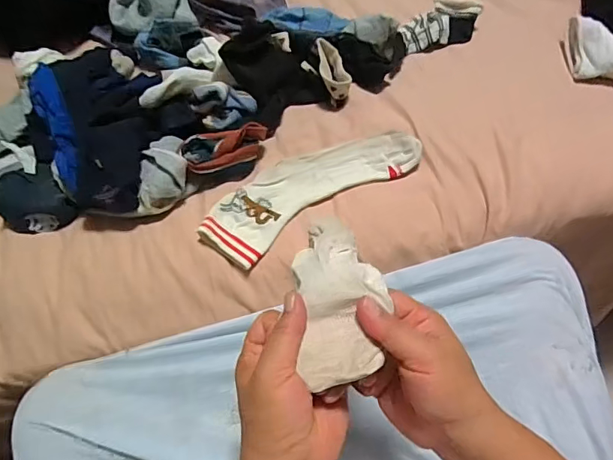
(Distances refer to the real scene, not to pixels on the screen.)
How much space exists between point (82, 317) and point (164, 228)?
12.7cm

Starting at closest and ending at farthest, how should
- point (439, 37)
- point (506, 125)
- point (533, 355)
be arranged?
point (533, 355), point (506, 125), point (439, 37)

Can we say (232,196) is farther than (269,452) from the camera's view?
Yes

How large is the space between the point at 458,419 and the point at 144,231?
380 mm

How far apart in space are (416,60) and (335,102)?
0.132 meters

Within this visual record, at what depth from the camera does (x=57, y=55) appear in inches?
25.09

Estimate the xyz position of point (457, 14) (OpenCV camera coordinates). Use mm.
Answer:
(209, -298, 604)

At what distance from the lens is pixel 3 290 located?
0.488 metres

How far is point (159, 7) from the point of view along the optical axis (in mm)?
632

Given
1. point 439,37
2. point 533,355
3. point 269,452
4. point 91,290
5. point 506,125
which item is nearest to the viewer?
point 269,452

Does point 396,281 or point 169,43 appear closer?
point 396,281

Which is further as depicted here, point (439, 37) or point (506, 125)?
point (439, 37)

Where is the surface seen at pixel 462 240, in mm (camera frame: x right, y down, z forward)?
(178, 12, 502)

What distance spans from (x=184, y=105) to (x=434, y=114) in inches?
12.28

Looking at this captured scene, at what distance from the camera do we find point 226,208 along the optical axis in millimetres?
506

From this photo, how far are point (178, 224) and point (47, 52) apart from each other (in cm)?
34.8

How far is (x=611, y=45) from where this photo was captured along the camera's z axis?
1.788ft

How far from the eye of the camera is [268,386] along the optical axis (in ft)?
0.896

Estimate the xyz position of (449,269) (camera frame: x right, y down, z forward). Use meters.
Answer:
(0.156, 0.043, 0.481)

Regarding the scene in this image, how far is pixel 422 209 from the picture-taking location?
1.646 feet

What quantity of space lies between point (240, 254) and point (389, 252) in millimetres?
164

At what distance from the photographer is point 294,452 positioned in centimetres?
26.7

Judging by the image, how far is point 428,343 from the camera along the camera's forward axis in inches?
11.07
